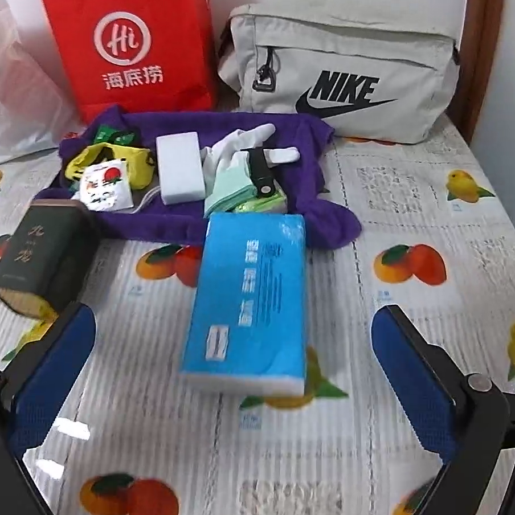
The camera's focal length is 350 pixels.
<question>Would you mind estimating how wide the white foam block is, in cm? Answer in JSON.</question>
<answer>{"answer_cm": 5.2}</answer>
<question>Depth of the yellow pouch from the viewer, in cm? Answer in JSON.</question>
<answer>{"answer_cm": 42.2}</answer>
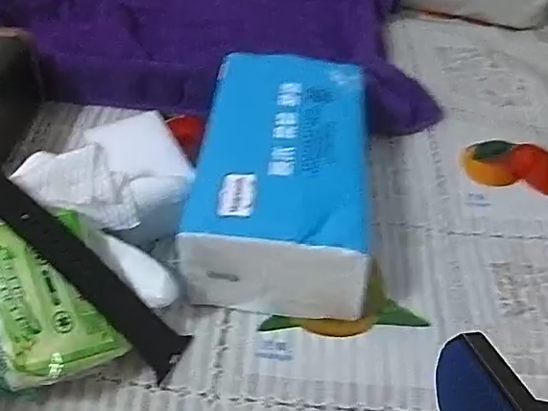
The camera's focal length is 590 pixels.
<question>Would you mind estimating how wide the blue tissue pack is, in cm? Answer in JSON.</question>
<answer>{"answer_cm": 8.5}</answer>
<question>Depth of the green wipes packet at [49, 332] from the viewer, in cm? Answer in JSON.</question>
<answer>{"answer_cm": 24.4}</answer>
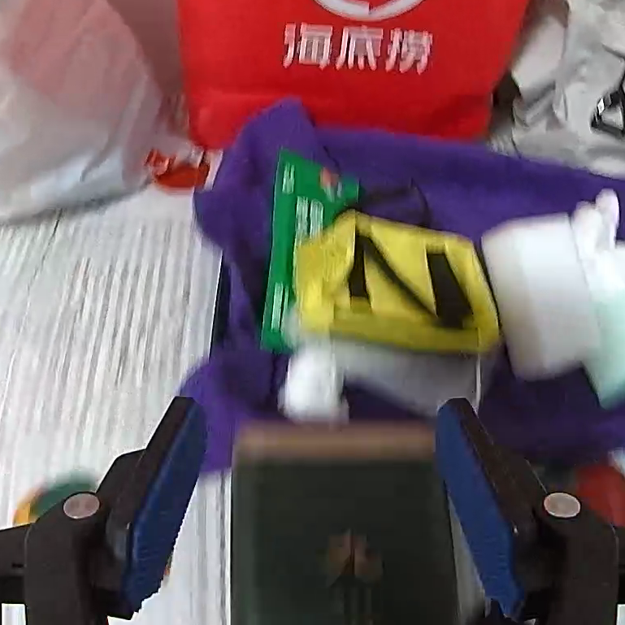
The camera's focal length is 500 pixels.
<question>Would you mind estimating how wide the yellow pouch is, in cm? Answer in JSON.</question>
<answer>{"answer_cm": 10.3}</answer>
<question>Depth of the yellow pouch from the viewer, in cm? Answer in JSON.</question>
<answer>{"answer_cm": 25.3}</answer>
